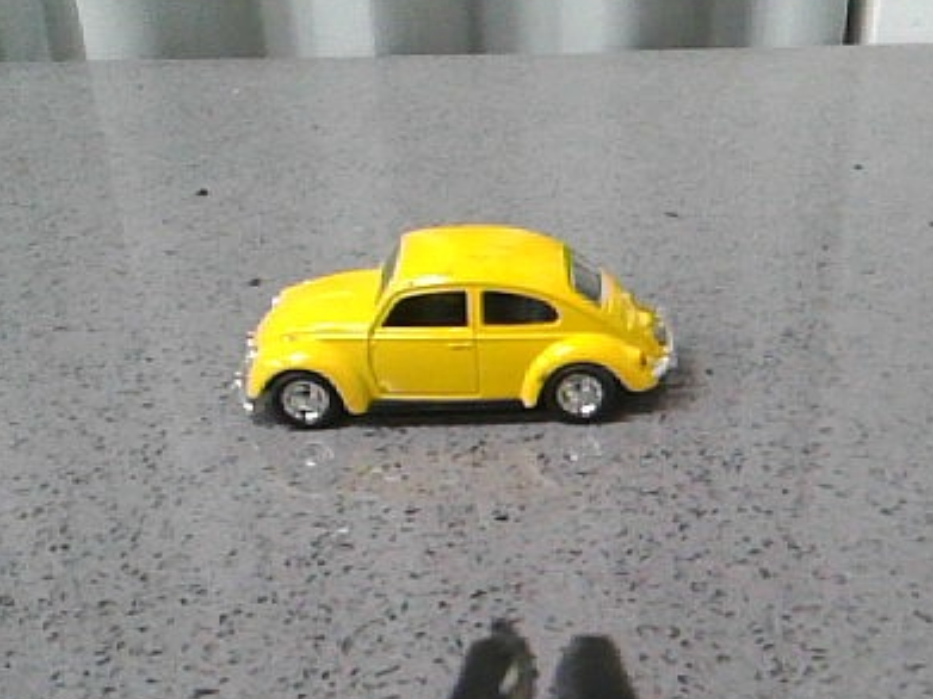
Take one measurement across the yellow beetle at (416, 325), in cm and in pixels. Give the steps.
True size ≈ 10.4 cm
Edges: (257, 330), (662, 319)
Apparent size = √((662 - 257)² + (330 - 319)²) = 405 px
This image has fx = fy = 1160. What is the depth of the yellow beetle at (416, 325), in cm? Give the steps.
Distance from the camera = focal length × true size / apparent size = 1160 × 10.4 / 405 = 29.8 cm
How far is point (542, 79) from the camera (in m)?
0.577
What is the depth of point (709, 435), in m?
0.287
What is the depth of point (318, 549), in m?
0.250
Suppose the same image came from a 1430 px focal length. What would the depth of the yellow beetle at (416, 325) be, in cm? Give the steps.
Distance from the camera = focal length × true size / apparent size = 1430 × 10.4 / 405 = 36.7 cm
